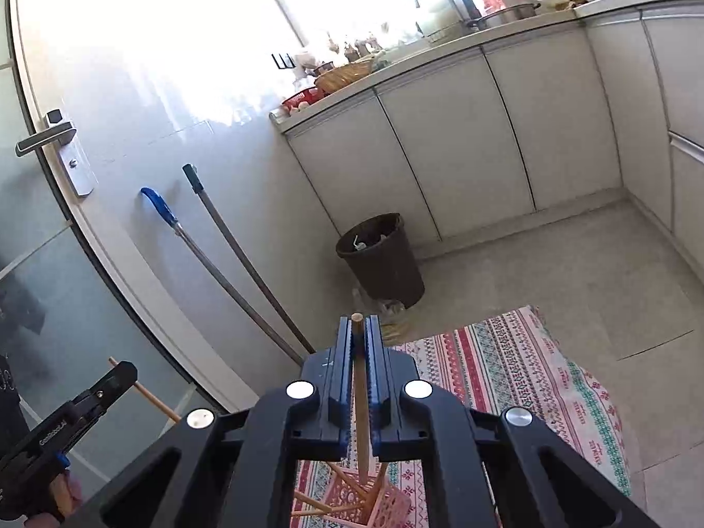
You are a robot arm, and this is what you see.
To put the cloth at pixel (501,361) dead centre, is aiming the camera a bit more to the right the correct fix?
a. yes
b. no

a

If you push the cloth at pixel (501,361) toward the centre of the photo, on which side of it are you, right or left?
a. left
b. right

b

